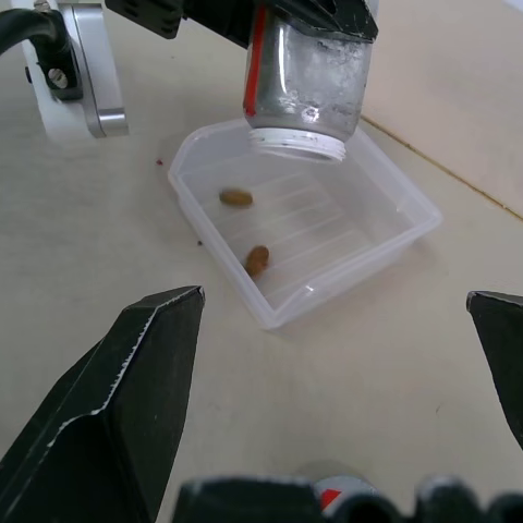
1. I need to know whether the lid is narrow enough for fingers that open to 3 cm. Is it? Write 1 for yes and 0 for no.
1
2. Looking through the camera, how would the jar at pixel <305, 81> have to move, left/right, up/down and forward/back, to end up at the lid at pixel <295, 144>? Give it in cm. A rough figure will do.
left 0 cm; down 2 cm; forward 0 cm
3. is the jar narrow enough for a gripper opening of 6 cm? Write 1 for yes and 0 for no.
1
